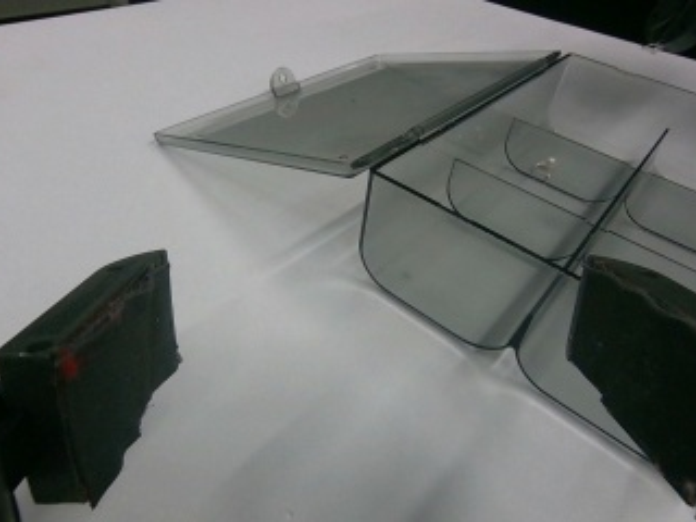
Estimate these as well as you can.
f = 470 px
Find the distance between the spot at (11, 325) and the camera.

It's 14.1 centimeters away.

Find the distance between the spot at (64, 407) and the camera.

It's 5.9 centimeters away.

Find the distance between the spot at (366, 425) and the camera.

It's 13.2 centimeters away.

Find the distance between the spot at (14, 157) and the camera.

It's 20.5 centimeters away.

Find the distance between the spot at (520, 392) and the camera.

It's 14.6 centimeters away.

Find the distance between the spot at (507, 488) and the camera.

It's 12.4 centimeters away.

